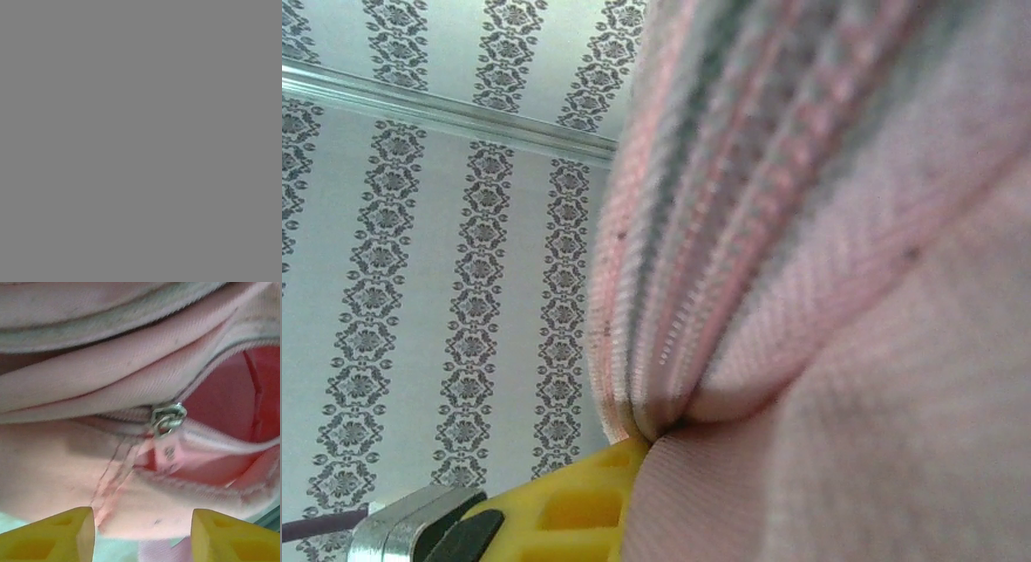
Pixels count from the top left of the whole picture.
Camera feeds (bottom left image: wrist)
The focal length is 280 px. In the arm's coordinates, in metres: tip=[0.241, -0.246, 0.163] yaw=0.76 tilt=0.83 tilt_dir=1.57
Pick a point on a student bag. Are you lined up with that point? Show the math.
Student bag: at (60, 388)
Going straight down, the gripper lands at: (86, 503)
Error right in the picture ≈ -0.023 m
Error up in the picture ≈ 0.045 m
Picture right, in the arm's axes = (cos(yaw), sin(yaw)) = (cos(0.76), sin(0.76)) = (0.725, 0.689)
Picture up, in the arm's axes = (-sin(yaw), cos(yaw)) = (-0.689, 0.725)
Move = error right · picture right + error up · picture up = -0.023 · (0.725, 0.689) + 0.045 · (-0.689, 0.725) = (-0.048, 0.017) m
Goal = tip + move = (0.241, -0.246) + (-0.048, 0.017) = (0.193, -0.229) m
Length of the move = √((-0.048)² + 0.017²) = 0.051 m
Lined up (within 0.02 m)? 0.051 ≥ 0.02, so no
